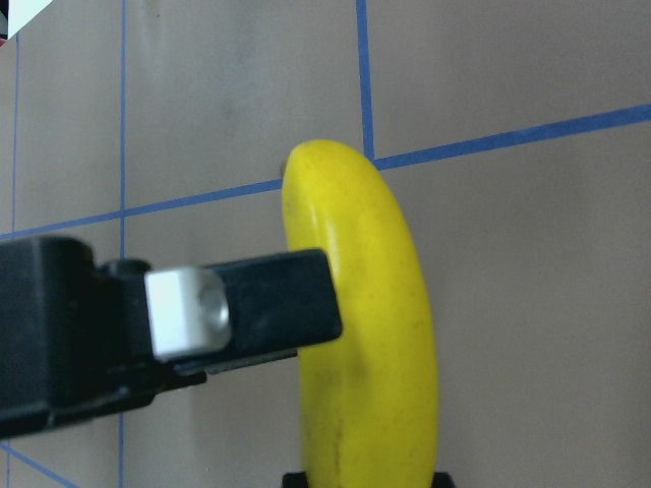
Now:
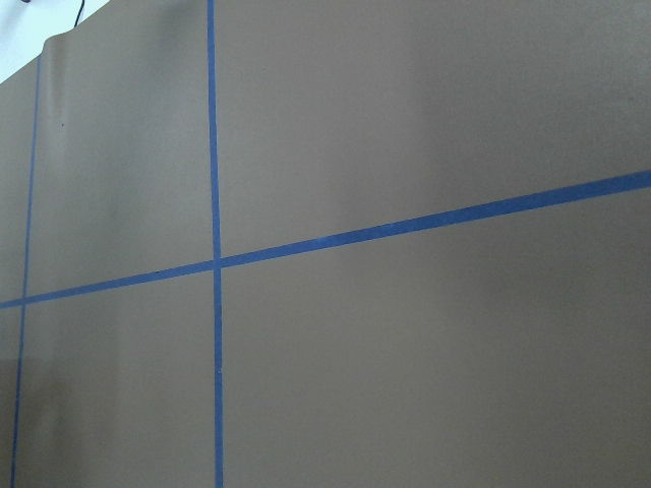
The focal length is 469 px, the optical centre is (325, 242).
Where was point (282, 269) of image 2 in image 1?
[464, 171]
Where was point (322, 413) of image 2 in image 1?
[522, 342]
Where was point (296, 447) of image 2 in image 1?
[482, 379]
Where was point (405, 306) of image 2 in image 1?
out of view
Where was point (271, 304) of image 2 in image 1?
[447, 213]
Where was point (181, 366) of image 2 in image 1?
hidden
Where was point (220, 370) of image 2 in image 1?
hidden
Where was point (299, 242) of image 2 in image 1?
[491, 136]
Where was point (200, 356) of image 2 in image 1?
hidden
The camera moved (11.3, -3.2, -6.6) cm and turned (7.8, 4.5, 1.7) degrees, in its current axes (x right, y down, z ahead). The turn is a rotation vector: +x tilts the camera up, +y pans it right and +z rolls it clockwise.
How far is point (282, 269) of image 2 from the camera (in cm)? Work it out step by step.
Match in image 1: (464, 171)
Lens distortion: small
With the camera's turn undone = (464, 171) rotated by (-7.8, -4.5, -1.7) degrees = (422, 233)
Shift in x = 422 - 282 = 140 px
Pixels from centre = 422 - 325 = 97 px
Depth = (focal length * move right - pixels from centre * move ahead) / shift = (469 * 11.3 - 97 * (-6.6)) / 140 = (5299.7 - (-640.2)) / 140 = 5939.9 / 140 = 42.4 cm
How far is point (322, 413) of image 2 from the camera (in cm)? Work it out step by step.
Match in image 1: (522, 342)
Lens distortion: small
With the camera's turn undone = (522, 342) rotated by (-7.8, -4.5, -1.7) degrees = (490, 402)
Shift in x = 490 - 322 = 168 px
Pixels from centre = 490 - 325 = 165 px
Depth = (focal length * move right - pixels from centre * move ahead) / shift = (469 * 11.3 - 165 * (-6.6)) / 168 = (5299.7 - (-1089)) / 168 = 6388.7 / 168 = 38.0 cm
